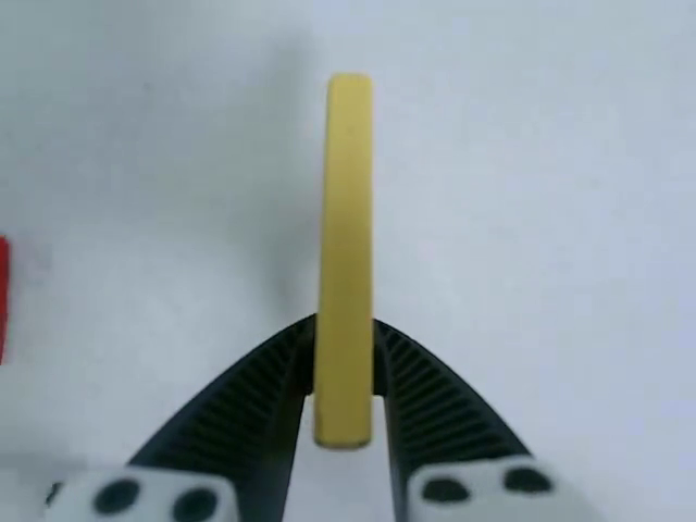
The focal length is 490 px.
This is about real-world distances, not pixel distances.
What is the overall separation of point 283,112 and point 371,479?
0.154 metres

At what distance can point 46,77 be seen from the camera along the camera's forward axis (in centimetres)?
13.8

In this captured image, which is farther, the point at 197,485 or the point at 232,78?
the point at 232,78

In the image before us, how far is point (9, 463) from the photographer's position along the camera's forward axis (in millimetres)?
232

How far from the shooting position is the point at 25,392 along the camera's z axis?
0.205 m

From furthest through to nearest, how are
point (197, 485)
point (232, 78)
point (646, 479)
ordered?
point (646, 479) → point (232, 78) → point (197, 485)

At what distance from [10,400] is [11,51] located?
148 mm

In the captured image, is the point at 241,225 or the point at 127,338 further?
the point at 127,338

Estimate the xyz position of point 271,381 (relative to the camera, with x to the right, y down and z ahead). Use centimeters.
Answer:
(-1.8, 2.5, 10.3)

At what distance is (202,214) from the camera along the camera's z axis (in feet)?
0.507

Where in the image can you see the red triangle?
(2, 296)

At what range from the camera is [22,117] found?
14.5 centimetres

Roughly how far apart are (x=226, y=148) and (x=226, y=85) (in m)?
0.018

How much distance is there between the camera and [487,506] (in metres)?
0.071

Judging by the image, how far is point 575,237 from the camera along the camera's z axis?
161 mm

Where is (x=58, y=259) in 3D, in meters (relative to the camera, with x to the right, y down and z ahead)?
(-0.103, -0.001, 0.169)

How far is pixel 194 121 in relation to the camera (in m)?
0.140

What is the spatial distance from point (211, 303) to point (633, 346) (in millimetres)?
151
